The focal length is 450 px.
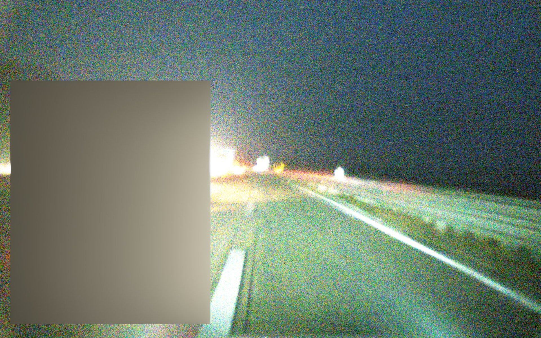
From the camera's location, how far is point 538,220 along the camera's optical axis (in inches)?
274

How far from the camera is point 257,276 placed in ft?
21.0

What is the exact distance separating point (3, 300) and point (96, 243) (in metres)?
3.97

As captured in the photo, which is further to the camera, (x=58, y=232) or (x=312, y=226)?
(x=312, y=226)

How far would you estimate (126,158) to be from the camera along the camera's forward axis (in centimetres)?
983

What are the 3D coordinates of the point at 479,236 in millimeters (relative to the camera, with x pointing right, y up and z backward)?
(4424, -1449, -9853)

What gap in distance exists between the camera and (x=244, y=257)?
7.65m

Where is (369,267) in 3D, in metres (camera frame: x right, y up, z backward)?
(1.48, -1.51, -7.15)

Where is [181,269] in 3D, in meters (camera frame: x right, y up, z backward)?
(-1.38, -1.45, -6.73)

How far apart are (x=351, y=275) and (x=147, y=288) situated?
285cm

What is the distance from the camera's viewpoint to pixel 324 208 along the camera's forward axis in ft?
54.8

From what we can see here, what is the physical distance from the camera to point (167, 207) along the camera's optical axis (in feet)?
33.3

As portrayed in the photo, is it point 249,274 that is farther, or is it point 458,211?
point 458,211

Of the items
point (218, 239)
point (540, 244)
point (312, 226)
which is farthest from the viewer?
point (312, 226)

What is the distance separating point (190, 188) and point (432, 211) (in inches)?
264

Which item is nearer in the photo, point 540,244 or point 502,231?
point 540,244

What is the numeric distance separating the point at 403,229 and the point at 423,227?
0.50 m

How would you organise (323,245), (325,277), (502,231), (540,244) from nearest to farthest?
(325,277)
(540,244)
(502,231)
(323,245)

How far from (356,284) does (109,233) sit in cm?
598

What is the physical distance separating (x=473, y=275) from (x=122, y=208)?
6912 millimetres

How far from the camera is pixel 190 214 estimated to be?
1315cm

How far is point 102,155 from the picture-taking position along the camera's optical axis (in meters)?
9.80

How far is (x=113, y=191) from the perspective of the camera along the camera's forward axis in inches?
382
